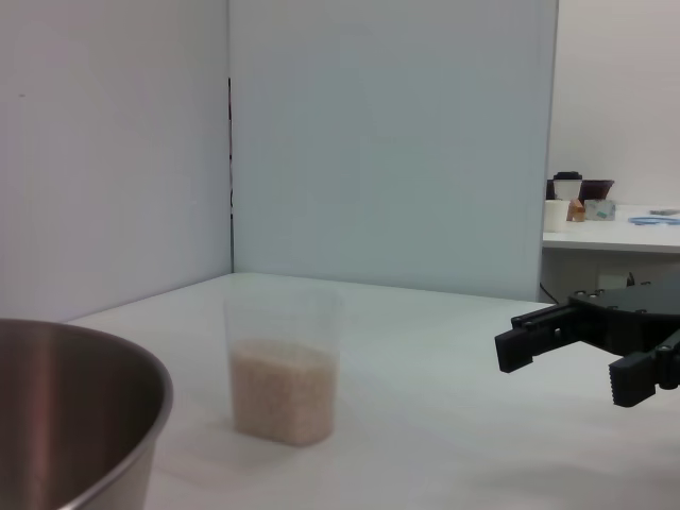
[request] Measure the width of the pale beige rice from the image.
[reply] 59 millimetres.
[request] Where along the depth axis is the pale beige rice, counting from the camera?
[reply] 356 millimetres.
